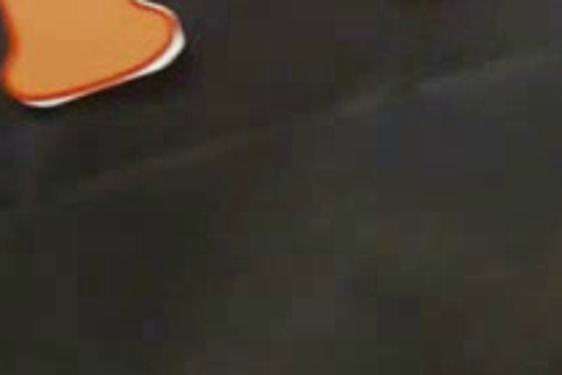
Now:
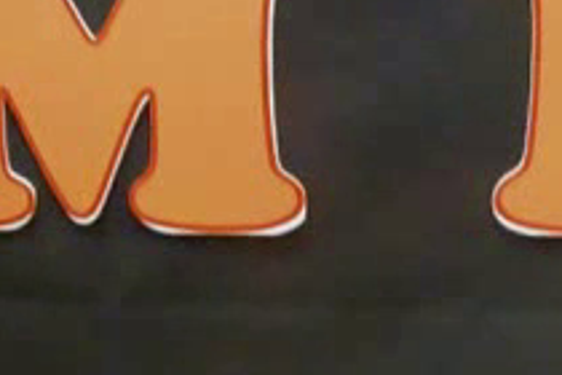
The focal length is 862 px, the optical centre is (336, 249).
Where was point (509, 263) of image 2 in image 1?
[417, 25]
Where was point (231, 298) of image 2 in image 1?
[145, 152]
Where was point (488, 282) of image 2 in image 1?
[402, 52]
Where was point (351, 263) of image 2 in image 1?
[252, 76]
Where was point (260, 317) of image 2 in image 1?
[182, 161]
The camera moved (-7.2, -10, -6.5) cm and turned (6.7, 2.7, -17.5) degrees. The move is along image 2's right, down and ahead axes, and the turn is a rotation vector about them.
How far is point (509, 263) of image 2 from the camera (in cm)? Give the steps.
In image 1: (417, 25)
Lens distortion: too large to triangulate
Depth by eye ≈ 69.8 cm
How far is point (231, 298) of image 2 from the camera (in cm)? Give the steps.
In image 1: (145, 152)
Lens distortion: too large to triangulate
Depth by eye ≈ 72.9 cm
